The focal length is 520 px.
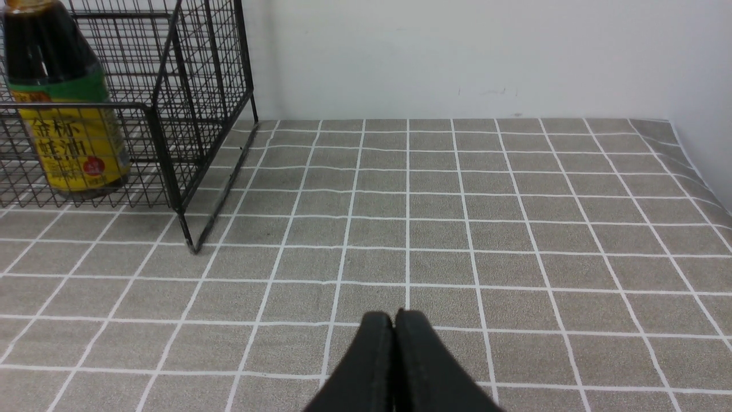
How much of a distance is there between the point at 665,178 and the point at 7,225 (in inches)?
22.60

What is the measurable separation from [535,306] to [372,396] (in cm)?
30.3

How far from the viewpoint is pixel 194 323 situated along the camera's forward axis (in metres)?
0.34

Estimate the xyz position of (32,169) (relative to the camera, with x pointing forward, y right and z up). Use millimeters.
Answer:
(484, -310, 38)

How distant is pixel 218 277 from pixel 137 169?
0.496 feet

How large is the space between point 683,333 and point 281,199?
0.32 metres

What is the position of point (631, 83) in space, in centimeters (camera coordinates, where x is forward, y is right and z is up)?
(56.5, 28.8, 13.8)

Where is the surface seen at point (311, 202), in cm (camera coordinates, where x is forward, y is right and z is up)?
(45.1, -4.8, 0.7)

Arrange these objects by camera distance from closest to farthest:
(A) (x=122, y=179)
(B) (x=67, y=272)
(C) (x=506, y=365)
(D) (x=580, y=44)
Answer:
(C) (x=506, y=365) → (B) (x=67, y=272) → (A) (x=122, y=179) → (D) (x=580, y=44)

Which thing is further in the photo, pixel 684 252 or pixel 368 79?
pixel 368 79

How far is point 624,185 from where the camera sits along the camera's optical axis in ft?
1.56

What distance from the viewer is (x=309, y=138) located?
0.55 m

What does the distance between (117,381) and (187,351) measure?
4.1 centimetres

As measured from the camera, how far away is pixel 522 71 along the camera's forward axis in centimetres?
55.8

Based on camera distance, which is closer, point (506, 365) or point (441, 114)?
point (506, 365)

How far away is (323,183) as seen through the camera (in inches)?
18.77

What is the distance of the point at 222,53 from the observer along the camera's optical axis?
1.691ft

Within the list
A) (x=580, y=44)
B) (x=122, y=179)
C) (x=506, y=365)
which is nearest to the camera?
(x=506, y=365)

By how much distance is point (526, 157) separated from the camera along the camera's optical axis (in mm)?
516

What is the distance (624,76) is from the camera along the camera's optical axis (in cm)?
56.0

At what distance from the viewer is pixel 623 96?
0.57 metres

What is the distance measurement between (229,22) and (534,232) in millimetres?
347

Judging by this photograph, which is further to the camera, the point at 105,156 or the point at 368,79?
the point at 368,79
